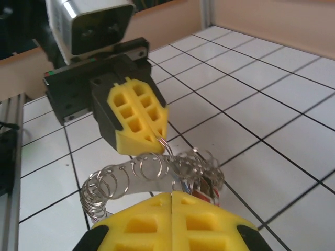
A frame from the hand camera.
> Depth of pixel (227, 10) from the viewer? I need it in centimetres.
Around 73.3 cm
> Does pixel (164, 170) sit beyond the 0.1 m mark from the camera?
Yes
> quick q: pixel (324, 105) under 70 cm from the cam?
Yes
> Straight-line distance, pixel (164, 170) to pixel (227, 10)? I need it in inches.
Around 29.9 in
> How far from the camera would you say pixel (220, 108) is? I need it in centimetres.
Around 42.5 cm
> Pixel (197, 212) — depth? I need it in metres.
Around 0.071 m
